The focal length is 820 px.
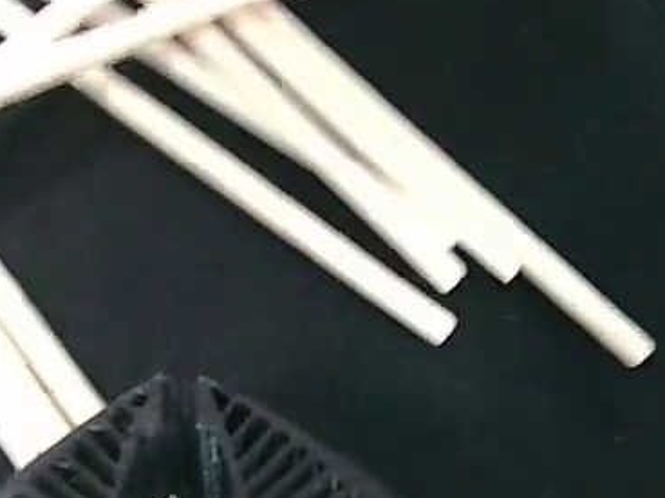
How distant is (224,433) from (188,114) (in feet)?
0.24

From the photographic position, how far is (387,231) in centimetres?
16.6

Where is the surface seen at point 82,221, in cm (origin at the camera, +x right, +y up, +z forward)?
(-4.9, 0.6, 15.8)

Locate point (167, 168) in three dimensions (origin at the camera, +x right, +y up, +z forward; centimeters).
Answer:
(-3.3, 1.6, 16.4)

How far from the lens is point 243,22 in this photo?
0.546 ft

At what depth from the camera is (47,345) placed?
0.15 m

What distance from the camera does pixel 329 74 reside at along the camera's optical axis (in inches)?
6.66

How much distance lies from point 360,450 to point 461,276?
0.04m

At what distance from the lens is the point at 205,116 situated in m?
0.17

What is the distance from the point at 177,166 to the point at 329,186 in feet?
0.10

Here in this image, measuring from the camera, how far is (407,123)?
0.583 ft

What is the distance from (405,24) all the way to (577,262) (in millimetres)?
62

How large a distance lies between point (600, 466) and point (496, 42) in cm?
9.2

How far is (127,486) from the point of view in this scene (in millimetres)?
108

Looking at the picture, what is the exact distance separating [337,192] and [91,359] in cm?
6.0

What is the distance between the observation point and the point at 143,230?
0.528ft

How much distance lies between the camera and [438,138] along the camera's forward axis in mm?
179

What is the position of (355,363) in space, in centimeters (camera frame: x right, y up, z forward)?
(0.5, -2.3, 16.7)
